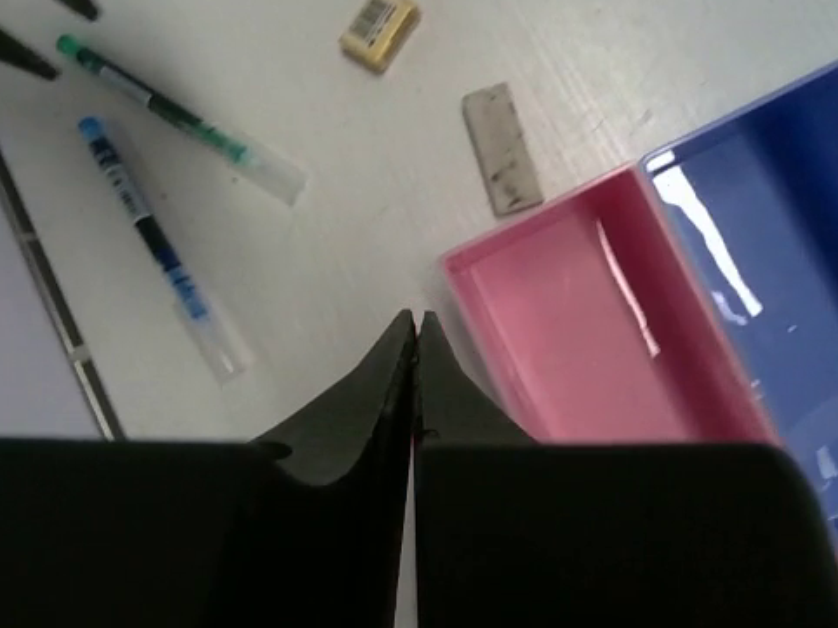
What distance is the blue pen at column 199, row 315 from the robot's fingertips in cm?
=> 19.7 cm.
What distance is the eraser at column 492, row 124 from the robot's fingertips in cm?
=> 16.1 cm.
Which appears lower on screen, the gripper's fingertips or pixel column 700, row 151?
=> The gripper's fingertips.
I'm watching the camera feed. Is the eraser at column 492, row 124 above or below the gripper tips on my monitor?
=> Above.
